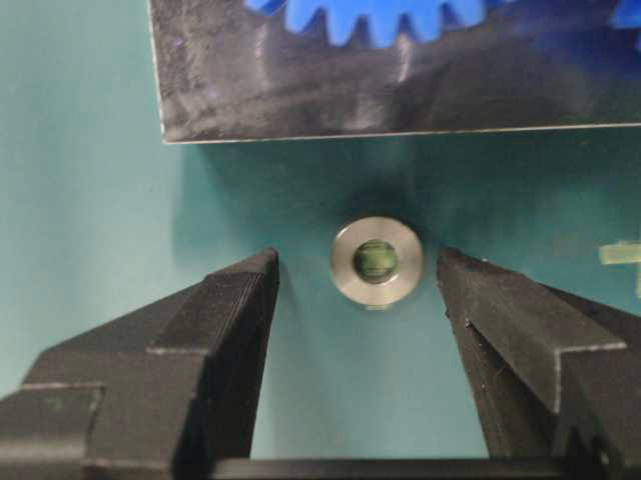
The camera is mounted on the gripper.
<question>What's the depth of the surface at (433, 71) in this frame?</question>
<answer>Estimated at 13.2 cm.</answer>
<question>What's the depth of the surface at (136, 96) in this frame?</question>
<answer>Estimated at 15.7 cm.</answer>
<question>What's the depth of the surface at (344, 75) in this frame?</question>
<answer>Estimated at 13.3 cm.</answer>
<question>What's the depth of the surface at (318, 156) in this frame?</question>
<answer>Estimated at 16.1 cm.</answer>
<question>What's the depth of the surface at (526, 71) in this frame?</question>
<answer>Estimated at 13.2 cm.</answer>
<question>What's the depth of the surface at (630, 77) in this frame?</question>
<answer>Estimated at 13.1 cm.</answer>
